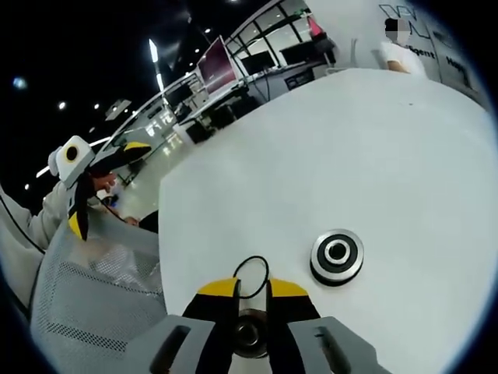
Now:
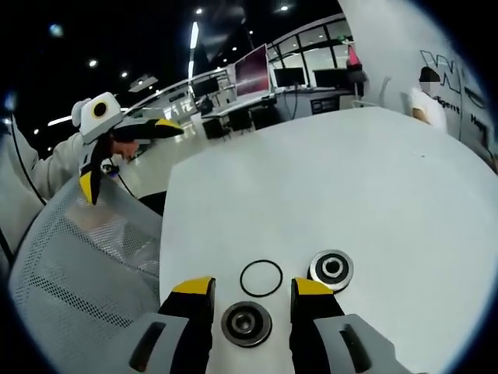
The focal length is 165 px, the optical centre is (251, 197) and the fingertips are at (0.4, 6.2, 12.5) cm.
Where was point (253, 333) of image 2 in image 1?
[258, 344]
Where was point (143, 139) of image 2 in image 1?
[119, 167]
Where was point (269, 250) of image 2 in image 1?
[269, 244]
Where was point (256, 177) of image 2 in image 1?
[241, 168]
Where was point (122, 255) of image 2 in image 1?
[139, 281]
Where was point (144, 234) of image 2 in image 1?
[145, 255]
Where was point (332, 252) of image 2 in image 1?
[334, 232]
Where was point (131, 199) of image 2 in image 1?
[122, 225]
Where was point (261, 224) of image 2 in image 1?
[254, 216]
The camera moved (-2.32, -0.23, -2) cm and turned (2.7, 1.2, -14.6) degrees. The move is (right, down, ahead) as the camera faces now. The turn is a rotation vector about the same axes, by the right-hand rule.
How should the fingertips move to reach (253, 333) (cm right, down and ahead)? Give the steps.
Same point in image 1: (258, 344)
Lens distortion: too large to triangulate
Depth by eye ≈ 9.6 cm
Right of the camera ≈ 0.2 cm
Down from the camera ≈ 10.6 cm
Offset = (right, down, depth) − fingertips = (0.2, 10.6, 9.6) − (0.4, 6.2, 12.5) = (-0.2, 4.4, -2.9) cm
Would the fingertips close on that exact spot? no
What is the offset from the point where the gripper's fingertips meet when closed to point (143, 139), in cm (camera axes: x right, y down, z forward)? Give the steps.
Same point in image 1: (119, 167)
Lens distortion: too large to triangulate
Depth by eye ≈ 20.5 cm
Right of the camera ≈ -16.8 cm
Down from the camera ≈ -9.2 cm
Offset = (right, down, depth) − fingertips = (-16.8, -9.2, 20.5) − (0.4, 6.2, 12.5) = (-17.2, -15.4, 8.0) cm
Would the fingertips close on that exact spot? no
